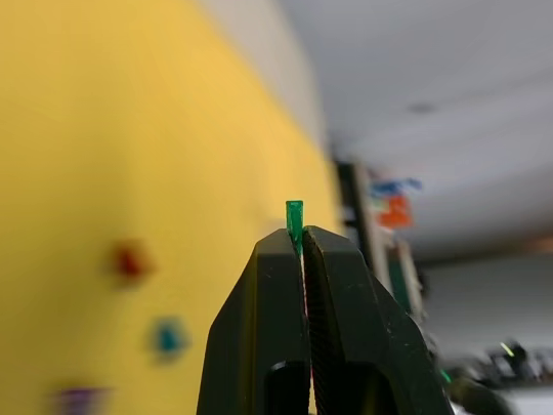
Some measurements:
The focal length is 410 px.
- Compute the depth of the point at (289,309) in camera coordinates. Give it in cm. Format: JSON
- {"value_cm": 6.4}
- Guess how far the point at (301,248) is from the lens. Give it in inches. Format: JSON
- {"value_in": 3.6}
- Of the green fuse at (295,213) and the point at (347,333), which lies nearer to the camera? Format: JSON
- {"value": "point at (347,333)"}
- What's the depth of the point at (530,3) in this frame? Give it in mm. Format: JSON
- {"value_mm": 890}
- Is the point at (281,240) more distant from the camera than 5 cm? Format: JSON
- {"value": true}
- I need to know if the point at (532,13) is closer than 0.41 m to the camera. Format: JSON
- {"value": false}
